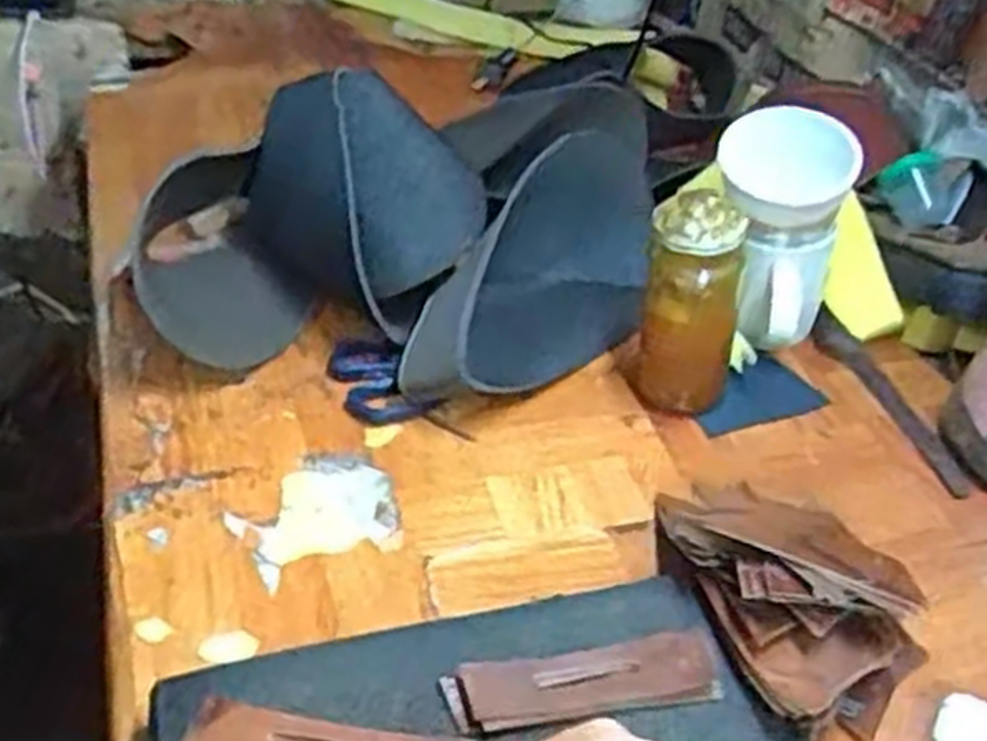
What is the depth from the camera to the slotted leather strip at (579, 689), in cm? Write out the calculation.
Opposite edges: (446, 705), (717, 662)
Physical size across the line of sight ≈ 13.4 cm
Size in pixels = √((717 - 446)² + (705 - 662)²) = 274 px
Focal length ≈ 1130 px
Depth = focal length × physical size / size in pixels = 1130 × 13.4 / 274 = 55.3 cm
